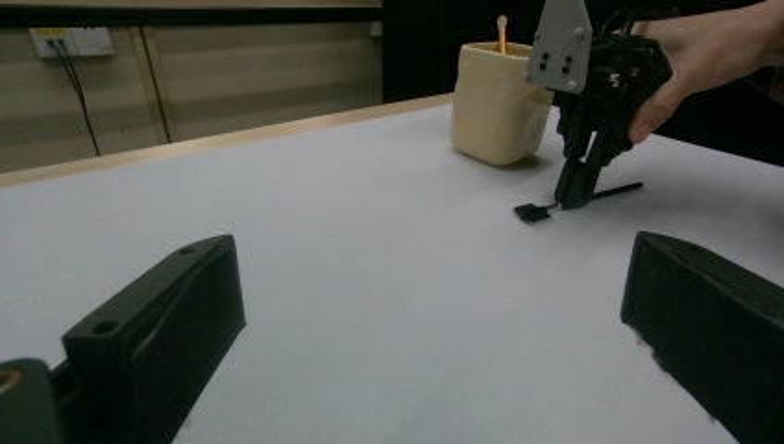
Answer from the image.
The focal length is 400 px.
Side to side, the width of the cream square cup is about ten centimetres.
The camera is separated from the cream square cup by thirty-nine centimetres.
